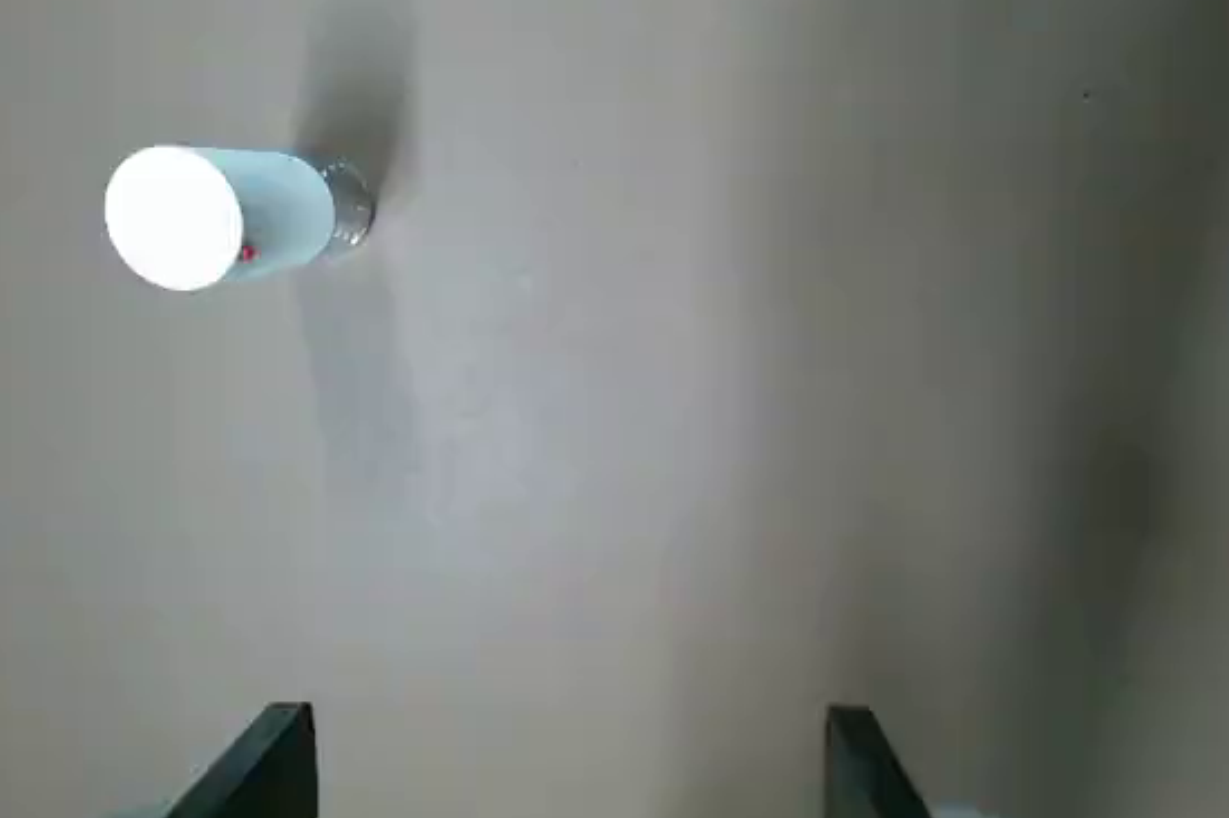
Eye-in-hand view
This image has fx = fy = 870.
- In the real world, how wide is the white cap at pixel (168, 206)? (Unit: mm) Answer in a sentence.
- A gripper closing on the white cap at pixel (168, 206) needs an opening of about 59 mm.
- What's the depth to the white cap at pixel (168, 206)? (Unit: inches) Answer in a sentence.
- The white cap at pixel (168, 206) appears at a camera distance of 14.3 in.
